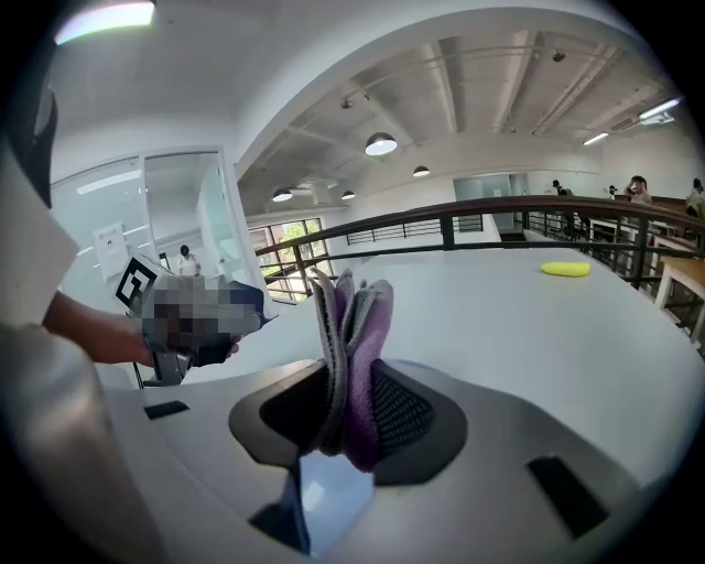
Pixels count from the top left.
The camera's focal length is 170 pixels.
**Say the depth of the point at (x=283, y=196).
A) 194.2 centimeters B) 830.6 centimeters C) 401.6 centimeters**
C

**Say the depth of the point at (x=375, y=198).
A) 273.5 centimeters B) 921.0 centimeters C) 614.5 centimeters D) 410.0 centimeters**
C

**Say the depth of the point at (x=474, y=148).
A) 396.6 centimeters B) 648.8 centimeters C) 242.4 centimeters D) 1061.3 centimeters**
A

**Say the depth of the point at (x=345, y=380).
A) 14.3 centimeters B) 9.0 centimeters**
B

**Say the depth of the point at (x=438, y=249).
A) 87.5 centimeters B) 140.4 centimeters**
A

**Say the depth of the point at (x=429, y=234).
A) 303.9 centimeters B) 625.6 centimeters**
B

